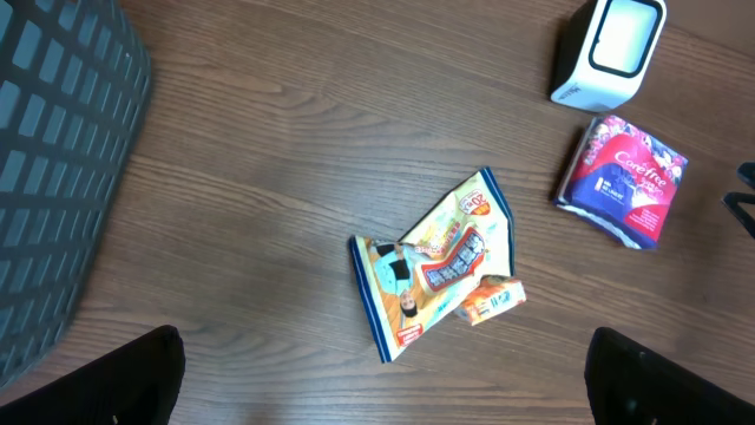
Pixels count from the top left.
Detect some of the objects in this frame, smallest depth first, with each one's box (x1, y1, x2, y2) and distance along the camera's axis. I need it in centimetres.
- gray plastic basket: [0, 0, 151, 387]; 28.0 cm
- crumpled snack wrapper: [349, 168, 514, 362]; 40.2 cm
- purple pink Carefree package: [554, 116, 688, 249]; 45.4 cm

